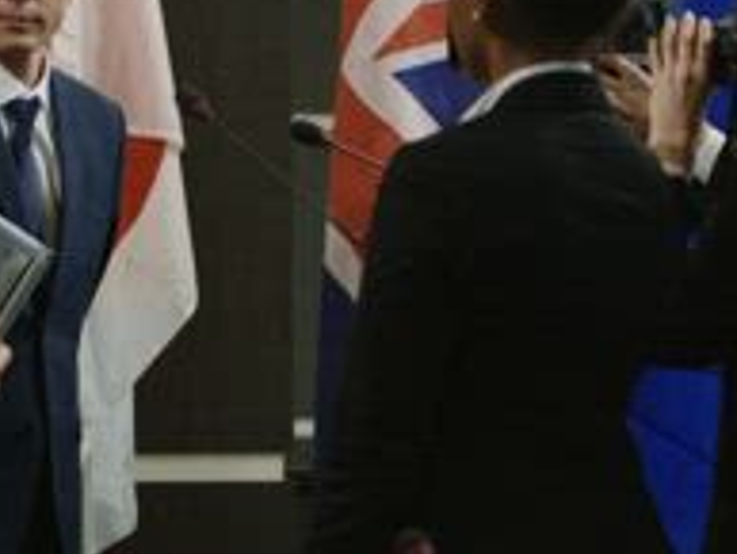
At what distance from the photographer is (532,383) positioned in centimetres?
320

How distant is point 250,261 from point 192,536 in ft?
1.48

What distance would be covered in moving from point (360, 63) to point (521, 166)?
191 centimetres

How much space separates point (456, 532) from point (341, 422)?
0.50 ft

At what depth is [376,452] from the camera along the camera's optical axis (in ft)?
10.3

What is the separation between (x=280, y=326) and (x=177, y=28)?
19.8 inches

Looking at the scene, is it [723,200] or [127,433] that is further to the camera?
[127,433]

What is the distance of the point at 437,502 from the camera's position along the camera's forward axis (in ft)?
10.5

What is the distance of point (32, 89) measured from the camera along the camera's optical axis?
435cm

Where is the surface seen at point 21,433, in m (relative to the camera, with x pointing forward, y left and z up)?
(4.21, 0.44, -0.20)

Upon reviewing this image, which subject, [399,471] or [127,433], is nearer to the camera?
[399,471]

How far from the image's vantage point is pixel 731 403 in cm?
326

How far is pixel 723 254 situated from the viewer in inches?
127

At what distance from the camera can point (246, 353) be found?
5.33 metres

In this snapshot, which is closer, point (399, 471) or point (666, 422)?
point (399, 471)

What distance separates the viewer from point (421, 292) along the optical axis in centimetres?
316

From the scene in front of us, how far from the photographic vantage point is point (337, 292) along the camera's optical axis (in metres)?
4.98

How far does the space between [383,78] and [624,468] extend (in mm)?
1902

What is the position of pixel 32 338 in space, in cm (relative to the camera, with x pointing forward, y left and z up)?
(425, 43, -8)

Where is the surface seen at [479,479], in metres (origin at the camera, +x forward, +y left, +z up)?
(3.20, -0.11, -0.19)

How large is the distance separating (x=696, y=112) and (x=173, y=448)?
1.85m
